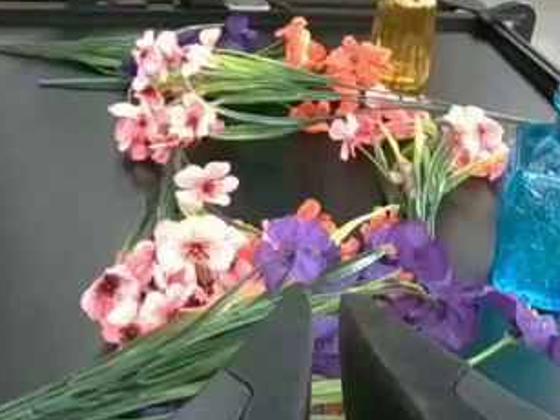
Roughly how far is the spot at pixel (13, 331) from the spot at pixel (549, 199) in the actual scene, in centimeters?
Around 29.2 cm.
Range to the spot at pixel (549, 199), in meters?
Around 0.308 m.
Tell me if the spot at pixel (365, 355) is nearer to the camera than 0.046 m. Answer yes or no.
No.
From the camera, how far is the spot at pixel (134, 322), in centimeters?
Around 29.3 cm.
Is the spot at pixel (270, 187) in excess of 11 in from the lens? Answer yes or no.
Yes.
